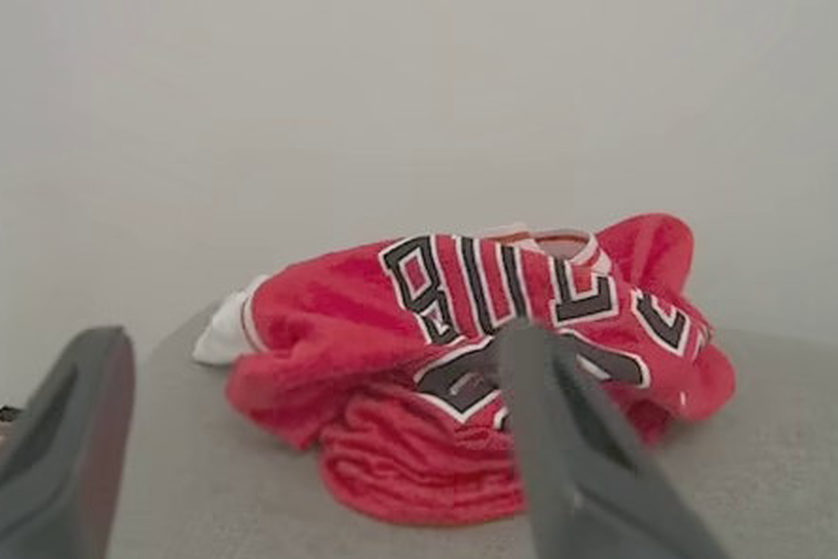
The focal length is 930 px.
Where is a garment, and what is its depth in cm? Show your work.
Position in the image: (362, 377)
Edge pixels: (449, 234), (508, 514)
Apparent size = √((508 − 449)² + (514 − 234)²) = 286 px
Physical size ≈ 11.4 cm
Distance = focal length × physical size / apparent size = 930 × 11.4 / 286 = 37.1 cm
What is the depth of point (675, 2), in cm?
62.7
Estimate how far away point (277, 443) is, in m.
0.415
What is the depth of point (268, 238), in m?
0.813
